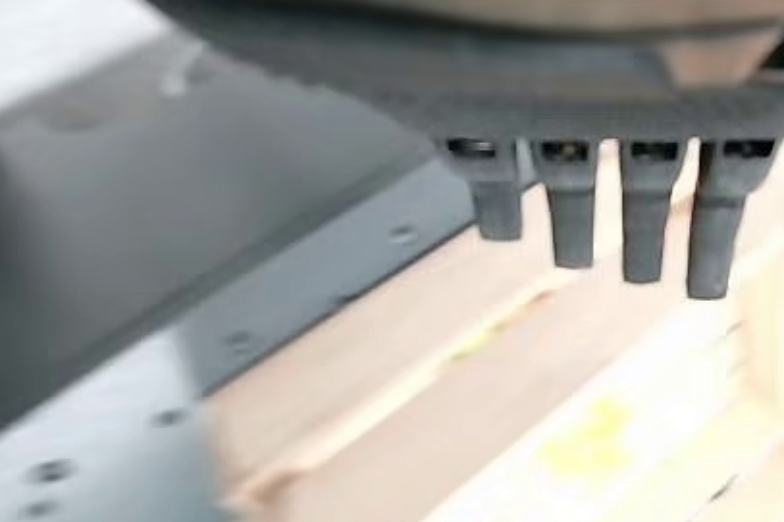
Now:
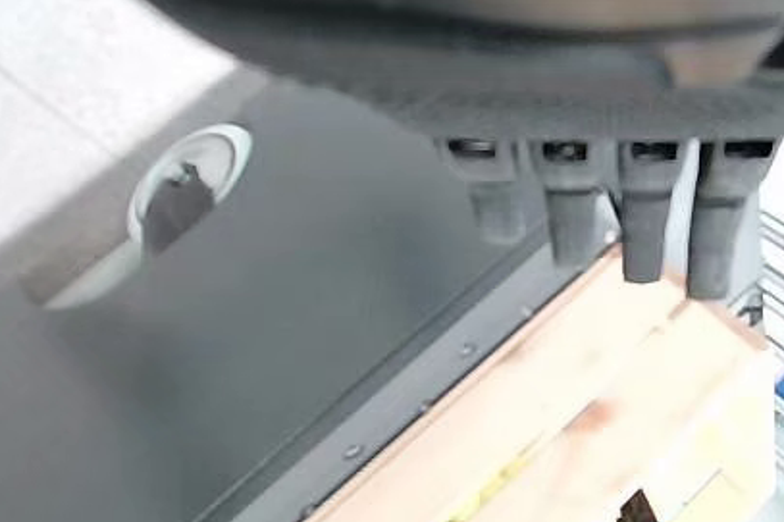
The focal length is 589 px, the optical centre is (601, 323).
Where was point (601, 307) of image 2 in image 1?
hidden
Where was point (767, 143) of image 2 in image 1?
on the gripper
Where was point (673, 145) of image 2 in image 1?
on the gripper
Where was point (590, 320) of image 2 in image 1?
hidden
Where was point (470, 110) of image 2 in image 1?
on the gripper
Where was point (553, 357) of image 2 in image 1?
hidden
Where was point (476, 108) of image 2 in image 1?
on the gripper
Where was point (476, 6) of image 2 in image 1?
on the gripper
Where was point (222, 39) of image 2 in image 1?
on the gripper
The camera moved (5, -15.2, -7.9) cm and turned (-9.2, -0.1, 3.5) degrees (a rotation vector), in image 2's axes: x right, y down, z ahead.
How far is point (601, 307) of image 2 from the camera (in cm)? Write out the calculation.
Same point in image 1: hidden, so can't triangulate
Depth ≈ 38.3 cm
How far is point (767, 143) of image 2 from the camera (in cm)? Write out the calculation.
Same point in image 1: it moves with the camera, so can't triangulate
Depth ≈ 9.6 cm
